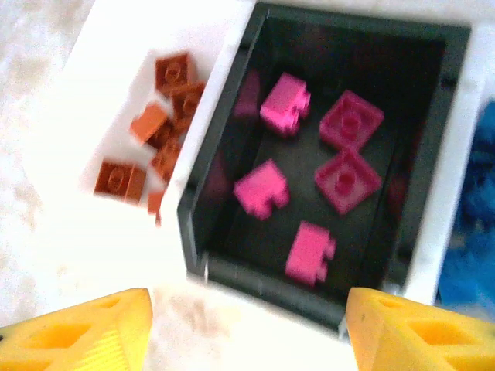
Input: which is bigger, the black tray at [401, 65] or the orange-brown brick at [122, 181], in real life?
Output: black tray
Input: Express, in the camera's frame, the shift needed to bring the black tray at [401, 65] to the location of the pink brick at [264, 188]: left/right, up/down, forward/back. Use inches.
Output: 3.2 to the left, 3.0 down and 0.9 forward
Input: hey, in this photo is the orange-brown brick at [122, 181] on the left or right side of the black tray at [401, 65]?
Output: left
Input: Compared to the black tray at [401, 65], which way vertically is the orange-brown brick at [122, 181] in the image, down or up?
Output: down
